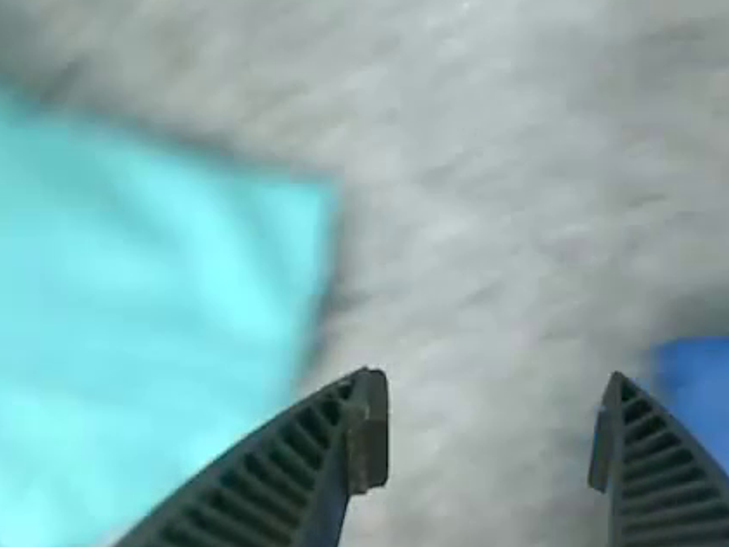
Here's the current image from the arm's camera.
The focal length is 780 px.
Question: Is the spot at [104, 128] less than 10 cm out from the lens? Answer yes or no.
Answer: no

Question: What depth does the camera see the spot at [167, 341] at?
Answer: ~21.8 cm

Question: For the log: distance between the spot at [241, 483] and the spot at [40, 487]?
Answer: ~14.6 cm

